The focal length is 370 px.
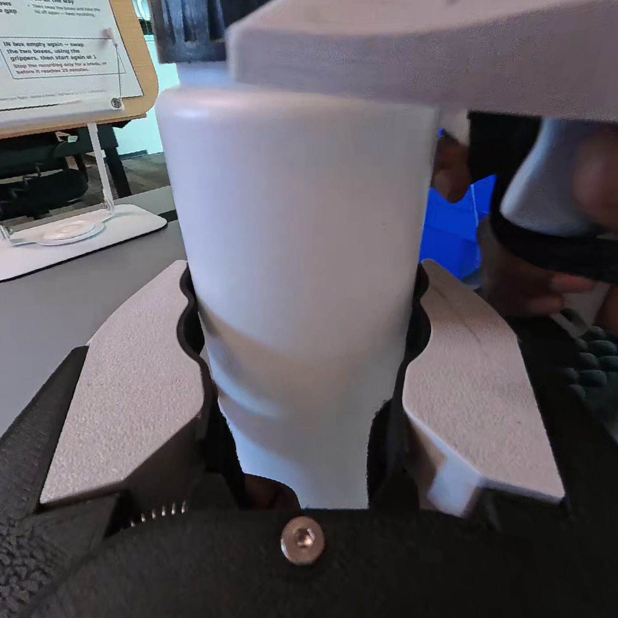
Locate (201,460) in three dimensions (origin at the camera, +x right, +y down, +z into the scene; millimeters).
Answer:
(-21, 30, 74)

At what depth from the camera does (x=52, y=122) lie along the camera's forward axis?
1.363 feet

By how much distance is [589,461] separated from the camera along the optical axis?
6.4cm

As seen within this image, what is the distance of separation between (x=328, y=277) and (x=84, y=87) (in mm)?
517

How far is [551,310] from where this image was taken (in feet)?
0.42

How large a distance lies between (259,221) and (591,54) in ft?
0.18

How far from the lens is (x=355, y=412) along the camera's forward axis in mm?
111

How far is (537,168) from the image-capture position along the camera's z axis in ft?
0.21

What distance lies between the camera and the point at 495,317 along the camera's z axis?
0.316ft

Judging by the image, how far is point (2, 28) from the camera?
1.219 feet

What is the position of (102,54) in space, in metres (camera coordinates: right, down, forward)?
(-0.258, -0.319, 0.437)

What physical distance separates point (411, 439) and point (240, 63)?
6.8 cm

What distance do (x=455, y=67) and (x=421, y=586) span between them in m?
0.06

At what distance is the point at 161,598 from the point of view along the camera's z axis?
0.151 feet

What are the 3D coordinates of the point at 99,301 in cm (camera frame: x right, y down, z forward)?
(-21.0, -0.9, 36.5)

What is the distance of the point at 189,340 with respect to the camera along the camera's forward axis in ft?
0.32
